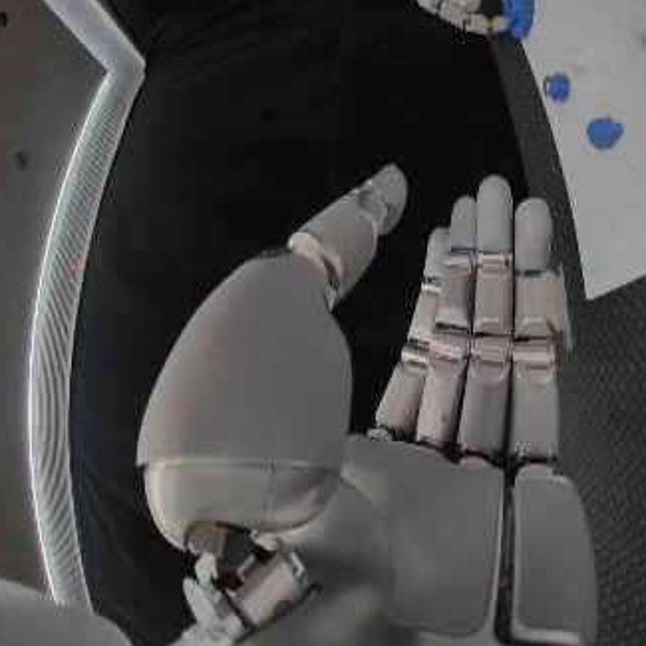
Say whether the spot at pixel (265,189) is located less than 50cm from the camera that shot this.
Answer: no
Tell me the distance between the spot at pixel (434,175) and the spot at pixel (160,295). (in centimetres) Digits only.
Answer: 92.8
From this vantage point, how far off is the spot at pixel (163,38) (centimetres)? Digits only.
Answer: 115.5
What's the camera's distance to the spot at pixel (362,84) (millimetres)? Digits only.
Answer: 727
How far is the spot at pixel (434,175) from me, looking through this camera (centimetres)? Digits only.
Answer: 60.7
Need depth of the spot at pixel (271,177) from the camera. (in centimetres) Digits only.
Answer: 78.2
